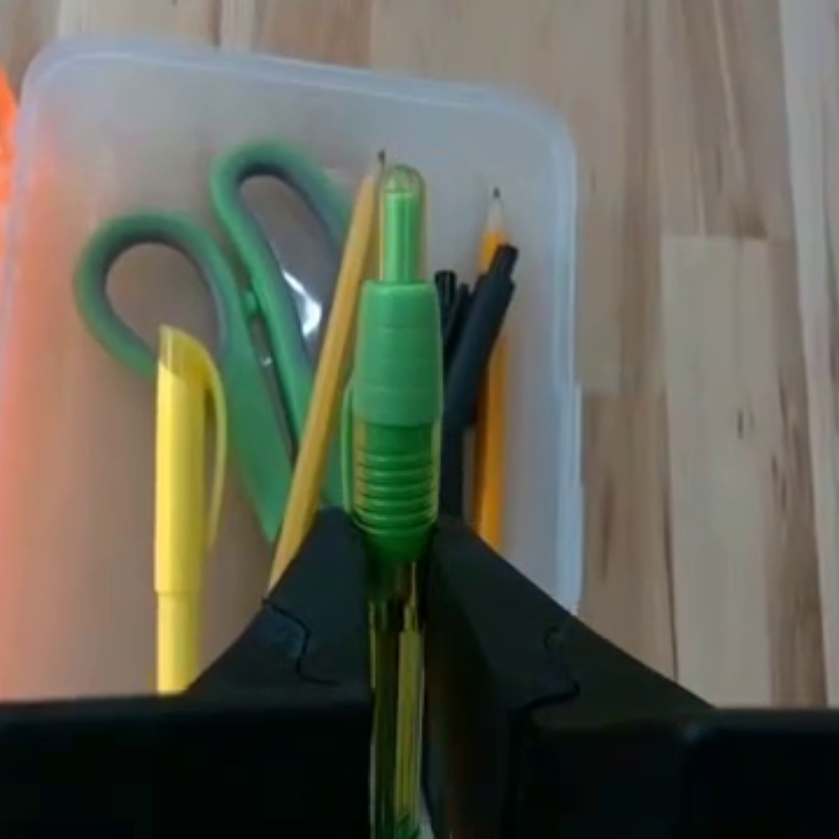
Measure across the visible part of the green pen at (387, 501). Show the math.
Real size ≈ 1.1 cm
Opposite edges: (352, 500), (435, 503)
Size in pixels = √((435 - 352)² + (503 - 500)²) = 83 px
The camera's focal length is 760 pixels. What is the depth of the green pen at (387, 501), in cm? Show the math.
Depth = focal length × real size / size in pixels = 760 × 1.1 / 83 = 10.1 cm
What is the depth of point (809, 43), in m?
0.24
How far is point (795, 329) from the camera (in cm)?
22.5
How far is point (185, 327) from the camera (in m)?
0.20
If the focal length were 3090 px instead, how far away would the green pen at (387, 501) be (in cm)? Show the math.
Depth = focal length × real size / size in pixels = 3090 × 1.1 / 83 = 41.0 cm
